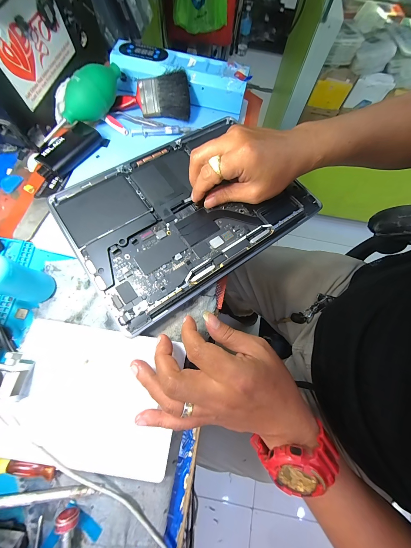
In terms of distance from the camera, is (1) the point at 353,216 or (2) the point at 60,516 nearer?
(2) the point at 60,516

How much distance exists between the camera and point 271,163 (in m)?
0.22

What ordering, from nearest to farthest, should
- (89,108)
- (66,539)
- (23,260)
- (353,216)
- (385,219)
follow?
(66,539), (23,260), (89,108), (385,219), (353,216)

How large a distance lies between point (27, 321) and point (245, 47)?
2.50 m

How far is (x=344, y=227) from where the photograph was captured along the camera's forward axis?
124.6cm

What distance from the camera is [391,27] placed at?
2.156 feet

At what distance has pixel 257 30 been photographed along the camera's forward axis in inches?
66.39

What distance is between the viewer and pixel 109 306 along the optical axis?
0.23 meters

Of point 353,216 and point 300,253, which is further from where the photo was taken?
point 353,216

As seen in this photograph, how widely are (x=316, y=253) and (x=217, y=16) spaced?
1395 mm

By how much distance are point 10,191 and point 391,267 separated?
614mm

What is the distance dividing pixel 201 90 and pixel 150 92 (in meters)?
0.08

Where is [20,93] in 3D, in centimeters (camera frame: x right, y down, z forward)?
(-23.2, -22.7, 27.2)

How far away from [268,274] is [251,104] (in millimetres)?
334

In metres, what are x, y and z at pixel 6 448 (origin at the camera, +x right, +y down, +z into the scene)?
(-0.177, 0.156, 0.193)

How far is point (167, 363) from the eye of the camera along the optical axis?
18.9 centimetres

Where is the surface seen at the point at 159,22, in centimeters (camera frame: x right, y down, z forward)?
(-23.1, -127.0, 109.3)

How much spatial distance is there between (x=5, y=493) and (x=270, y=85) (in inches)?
109.89

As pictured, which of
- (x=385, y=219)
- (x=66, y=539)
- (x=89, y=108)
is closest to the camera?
(x=66, y=539)

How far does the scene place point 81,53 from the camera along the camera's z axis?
34.3 cm

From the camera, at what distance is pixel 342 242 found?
123.7 centimetres

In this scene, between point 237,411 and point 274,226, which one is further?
point 274,226

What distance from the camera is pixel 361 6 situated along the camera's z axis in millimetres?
688
